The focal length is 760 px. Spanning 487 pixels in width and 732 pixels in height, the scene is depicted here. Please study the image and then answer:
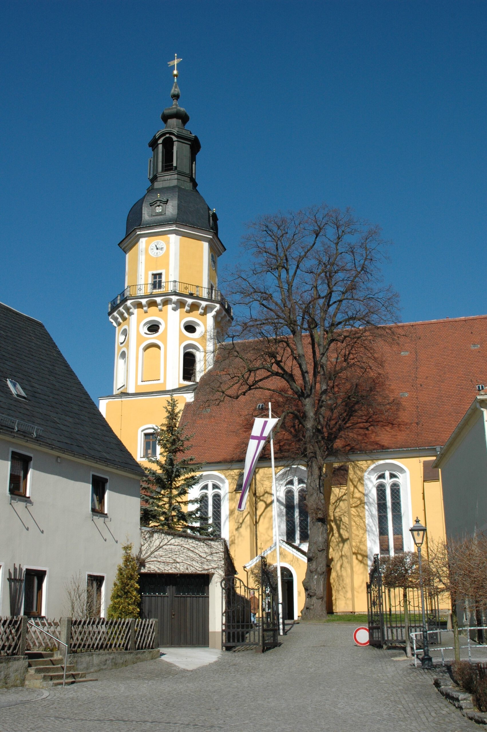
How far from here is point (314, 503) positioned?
27688 mm

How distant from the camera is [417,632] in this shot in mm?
17172

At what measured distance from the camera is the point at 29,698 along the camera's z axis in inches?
492

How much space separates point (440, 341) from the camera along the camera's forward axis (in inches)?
1398

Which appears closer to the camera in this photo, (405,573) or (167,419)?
(405,573)

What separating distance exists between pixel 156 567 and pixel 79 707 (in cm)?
1046

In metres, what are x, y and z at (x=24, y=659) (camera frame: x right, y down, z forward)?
(-4.08, 5.47, 14.23)

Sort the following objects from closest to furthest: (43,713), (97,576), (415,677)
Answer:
(43,713) → (415,677) → (97,576)

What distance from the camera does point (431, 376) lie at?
34000mm

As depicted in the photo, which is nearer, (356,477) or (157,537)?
(157,537)

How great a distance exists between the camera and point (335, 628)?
23.3 m

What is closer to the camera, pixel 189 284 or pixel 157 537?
pixel 157 537

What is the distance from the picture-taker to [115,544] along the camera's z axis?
68.8ft

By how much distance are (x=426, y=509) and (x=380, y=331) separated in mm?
7235

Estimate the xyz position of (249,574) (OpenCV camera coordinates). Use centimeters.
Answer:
(23, 818, 2988)

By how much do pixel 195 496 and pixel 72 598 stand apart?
1497 centimetres

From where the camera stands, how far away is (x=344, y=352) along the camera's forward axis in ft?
114

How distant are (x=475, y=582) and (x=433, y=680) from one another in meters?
1.84

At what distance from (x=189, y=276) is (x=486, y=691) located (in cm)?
3056

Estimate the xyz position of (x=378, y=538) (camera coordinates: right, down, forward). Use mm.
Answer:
(5414, 6911, 30516)

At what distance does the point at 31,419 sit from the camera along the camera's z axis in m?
18.7

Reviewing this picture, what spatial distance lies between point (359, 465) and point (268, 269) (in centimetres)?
894

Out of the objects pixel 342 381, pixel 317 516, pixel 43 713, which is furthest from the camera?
pixel 342 381
